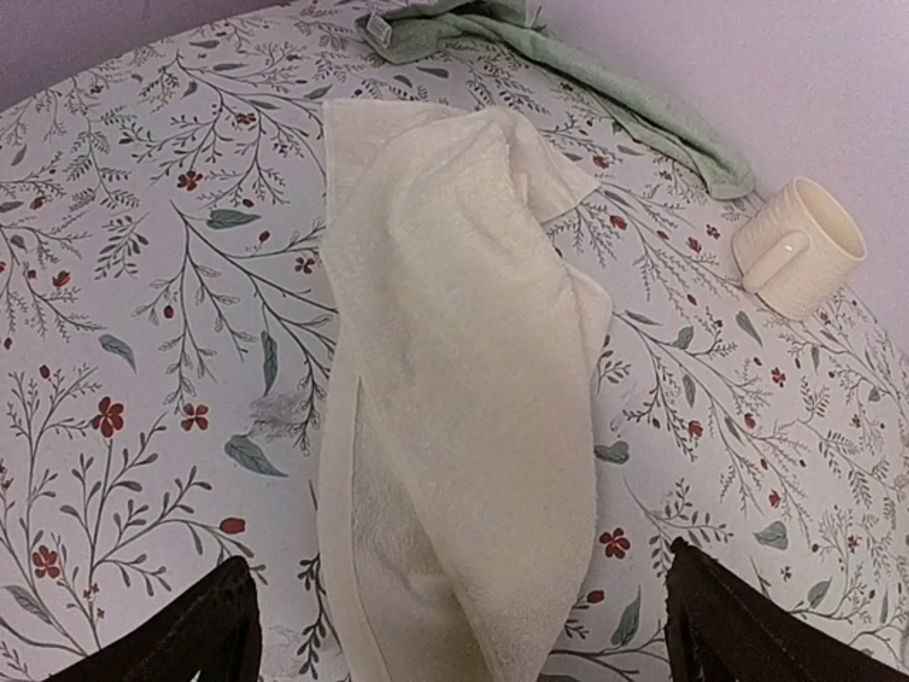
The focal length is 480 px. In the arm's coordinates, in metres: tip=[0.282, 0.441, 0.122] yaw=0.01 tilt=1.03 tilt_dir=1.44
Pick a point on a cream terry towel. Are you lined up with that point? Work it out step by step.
Cream terry towel: pixel (459, 493)
Spot straight below the gripper: (402, 601)
Error right in the picture ≈ 0.025 m
Error up in the picture ≈ 0.050 m
Picture right, in the arm's axes = (cos(yaw), sin(yaw)) = (cos(0.01), sin(0.01)) = (1.000, 0.010)
Picture up, in the arm's axes = (-sin(yaw), cos(yaw)) = (-0.010, 1.000)
Move = error right × picture right + error up × picture up = 0.025 × (1.000, 0.010) + 0.050 × (-0.010, 1.000) = (0.025, 0.050) m
New position = tip + move = (0.282, 0.441) + (0.025, 0.050) = (0.307, 0.491) m
Distance to move = √(0.025² + 0.050²) = 0.056 m
Lined up (within 0.02 m)? 0.056 ≥ 0.02, so no
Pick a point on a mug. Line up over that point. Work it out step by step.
Mug: pixel (797, 252)
Spot straight below the gripper: (402, 601)
Error right in the picture ≈ 0.257 m
Error up in the picture ≈ 0.192 m
Picture right, in the arm's axes = (cos(yaw), sin(yaw)) = (cos(0.01), sin(0.01)) = (1.000, 0.010)
Picture up, in the arm's axes = (-sin(yaw), cos(yaw)) = (-0.010, 1.000)
Move = error right × picture right + error up × picture up = 0.257 × (1.000, 0.010) + 0.192 × (-0.010, 1.000) = (0.255, 0.195) m
New position = tip + move = (0.282, 0.441) + (0.255, 0.195) = (0.537, 0.636) m
Distance to move = √(0.255² + 0.195²) = 0.321 m
Already lined up (within 0.02 m)? 0.321 ≥ 0.02, so no
